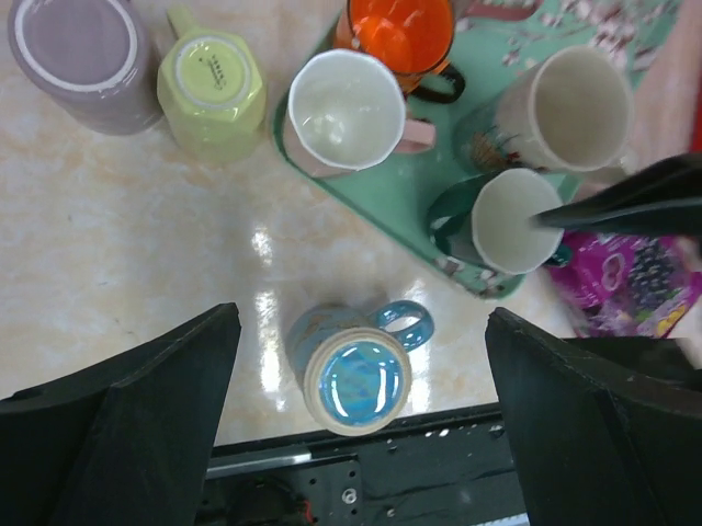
### find the forward offset of the green floral tray at (393,192) from the fingertips along the tool axis
Round it.
Still 25 centimetres.

### Is the mauve mug at (86,52) still farther away than 40 centimetres along the line the tool tip is pointing? Answer yes or no.
no

